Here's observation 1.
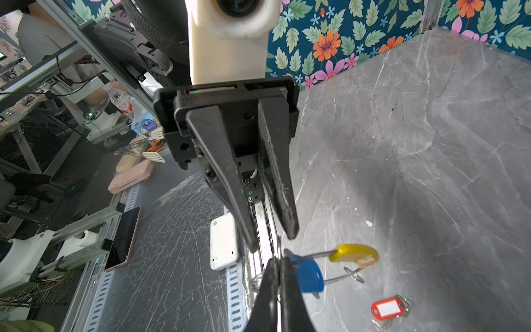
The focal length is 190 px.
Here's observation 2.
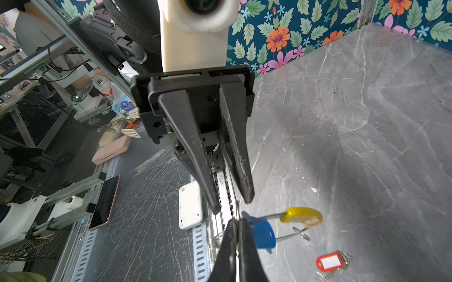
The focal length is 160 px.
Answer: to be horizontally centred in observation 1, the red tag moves left.
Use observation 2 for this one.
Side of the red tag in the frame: right.
